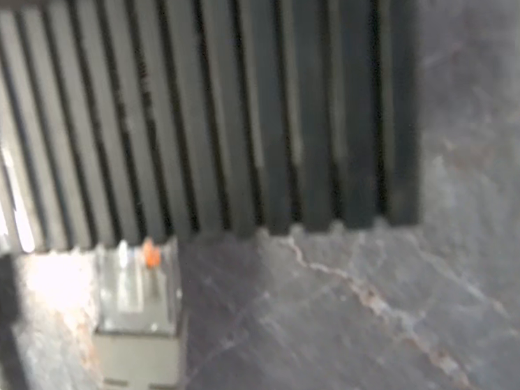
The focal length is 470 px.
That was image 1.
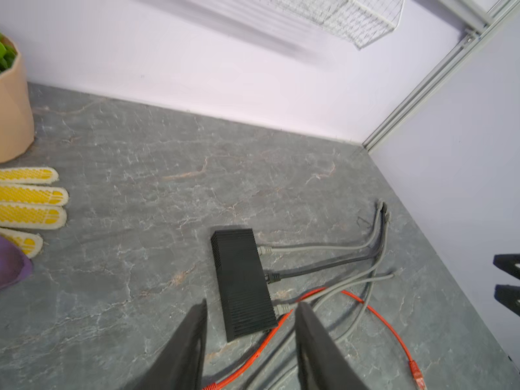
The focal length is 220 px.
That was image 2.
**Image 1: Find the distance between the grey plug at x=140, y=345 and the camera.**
approx. 6.7 cm

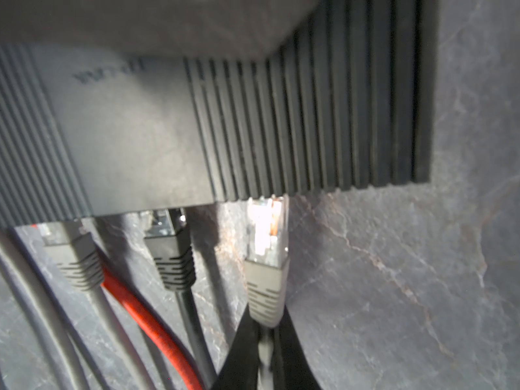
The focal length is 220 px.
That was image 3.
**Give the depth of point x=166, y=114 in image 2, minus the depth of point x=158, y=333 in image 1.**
40.7 cm

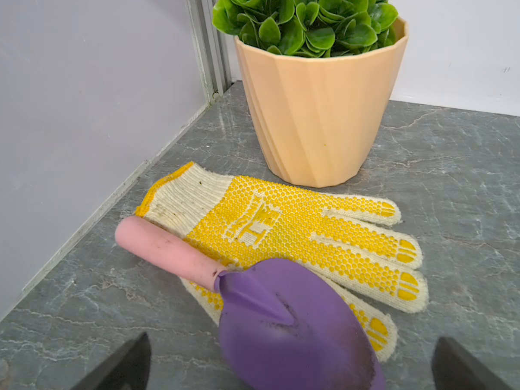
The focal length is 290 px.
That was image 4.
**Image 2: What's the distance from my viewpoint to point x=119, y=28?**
approx. 37.8 cm

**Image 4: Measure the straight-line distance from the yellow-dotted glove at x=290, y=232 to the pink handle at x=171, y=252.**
approx. 9.2 cm

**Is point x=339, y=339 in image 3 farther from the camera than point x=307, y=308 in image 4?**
no

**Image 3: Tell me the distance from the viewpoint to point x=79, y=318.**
approx. 12.3 cm

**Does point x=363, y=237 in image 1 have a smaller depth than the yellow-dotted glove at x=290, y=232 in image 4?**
yes

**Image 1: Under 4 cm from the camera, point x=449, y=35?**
no

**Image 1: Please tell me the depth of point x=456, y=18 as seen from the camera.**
approx. 7.3 cm

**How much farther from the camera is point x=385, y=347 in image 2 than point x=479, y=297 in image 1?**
30.2 cm

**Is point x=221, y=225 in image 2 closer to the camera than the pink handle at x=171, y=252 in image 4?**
no

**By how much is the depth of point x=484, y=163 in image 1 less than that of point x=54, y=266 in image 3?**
3.2 cm

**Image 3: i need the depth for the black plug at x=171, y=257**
approx. 8.1 cm

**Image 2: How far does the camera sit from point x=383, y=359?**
approx. 37.6 cm

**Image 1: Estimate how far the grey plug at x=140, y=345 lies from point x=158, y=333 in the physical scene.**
approx. 0.3 cm

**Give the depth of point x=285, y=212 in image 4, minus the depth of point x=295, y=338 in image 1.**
16.1 cm

